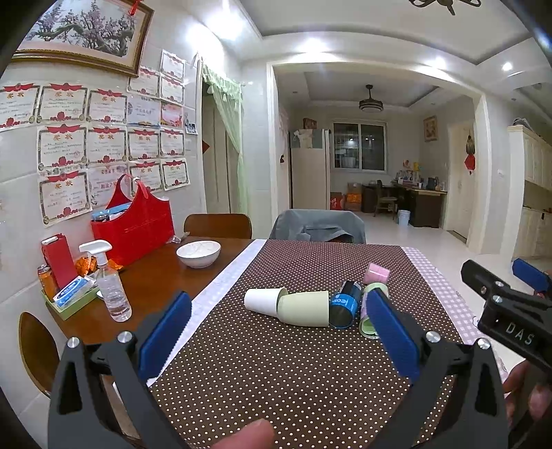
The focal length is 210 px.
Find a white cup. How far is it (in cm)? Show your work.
Position in the image: (257, 299)
Edge pixels: (261, 313), (267, 288)
Size in pixels = √((267 − 261)² + (313 − 288)²) = 26 px
Real size ≈ 5.8 cm
Depth = focal length × real size ÷ size in pixels = 210 × 5.8 ÷ 26 = 46.8 cm
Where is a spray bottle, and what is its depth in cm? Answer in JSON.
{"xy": [108, 279], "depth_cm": 39.4}
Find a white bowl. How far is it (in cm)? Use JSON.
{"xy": [196, 250], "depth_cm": 77.9}
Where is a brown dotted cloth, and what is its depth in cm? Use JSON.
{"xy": [328, 387], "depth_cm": 27.3}
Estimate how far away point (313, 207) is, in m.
4.073
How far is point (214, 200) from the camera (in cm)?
252.0
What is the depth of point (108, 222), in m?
0.636
